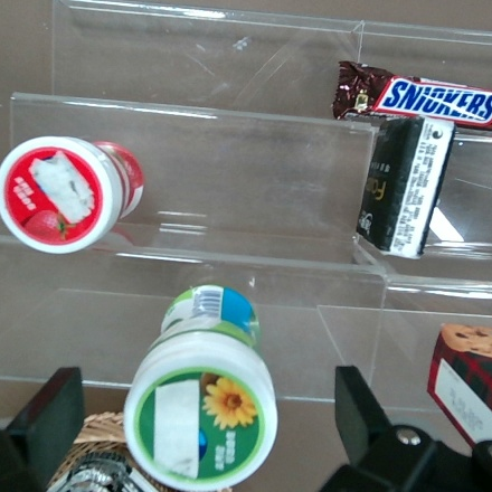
<question>To aim at the sunflower @ (x=201, y=414), where should the TCP go, across and up or down, in cm? Tell me briefly.</question>
<answer>0.3 cm left and 1.2 cm down, then it's aligned.</answer>
<question>Depth reading at the sunflower @ (x=201, y=414), in cm? Tell me briefly.</question>
<answer>That's 14.9 cm.</answer>
